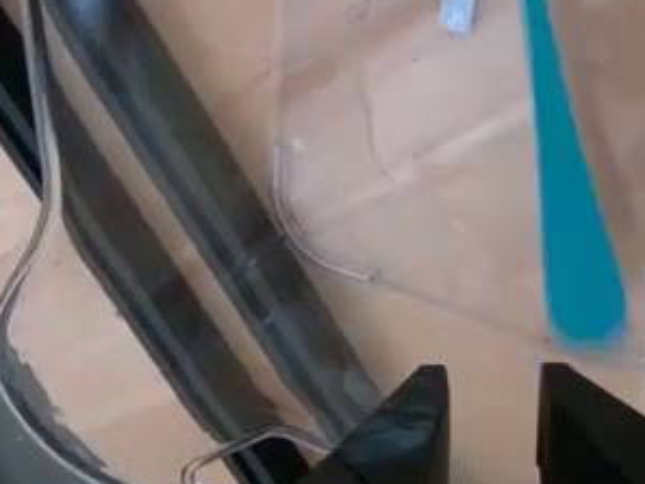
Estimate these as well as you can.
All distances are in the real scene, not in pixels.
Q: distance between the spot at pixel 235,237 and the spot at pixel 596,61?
131 millimeters.
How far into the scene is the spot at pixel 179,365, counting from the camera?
285 millimeters.
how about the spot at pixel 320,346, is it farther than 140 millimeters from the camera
Yes.
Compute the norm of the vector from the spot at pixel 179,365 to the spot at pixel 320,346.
62 millimeters.
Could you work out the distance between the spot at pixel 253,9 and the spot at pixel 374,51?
43 millimeters.
